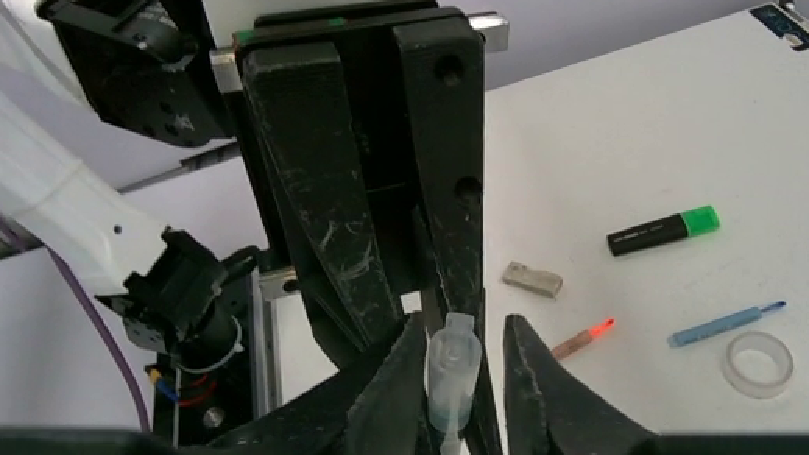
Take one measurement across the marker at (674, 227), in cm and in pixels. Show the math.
Physical size ~ 10.6 cm
Edges: (608, 245), (717, 216)
Size in pixels = sqrt((717 - 608)**2 + (245 - 216)**2) = 113 px
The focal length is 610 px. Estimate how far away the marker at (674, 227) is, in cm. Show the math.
Depth = focal length * physical size / size in pixels = 610 * 10.6 / 113 = 57.2 cm
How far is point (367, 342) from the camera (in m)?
0.16
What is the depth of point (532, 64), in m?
0.83
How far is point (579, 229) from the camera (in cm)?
61.6
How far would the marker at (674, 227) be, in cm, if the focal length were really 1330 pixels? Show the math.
Depth = focal length * physical size / size in pixels = 1330 * 10.6 / 113 = 124.8 cm
